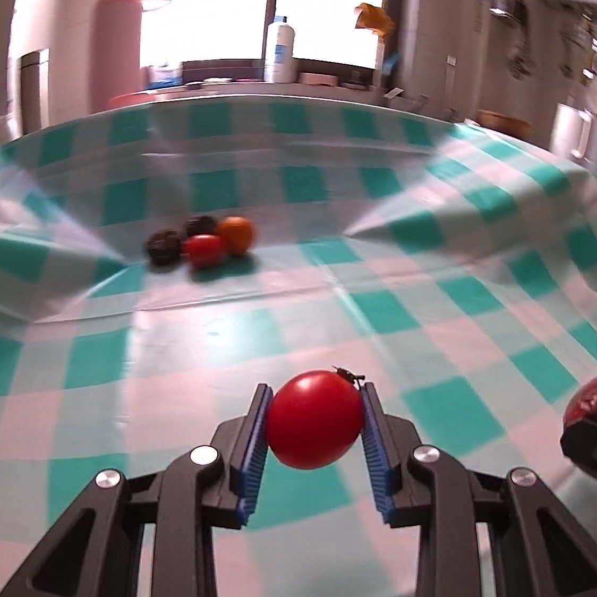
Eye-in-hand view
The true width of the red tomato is 35 mm.
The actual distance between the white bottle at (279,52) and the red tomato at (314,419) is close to 1117 mm.
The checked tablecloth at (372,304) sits 281 mm from the camera.
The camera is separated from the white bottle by 793 mm.
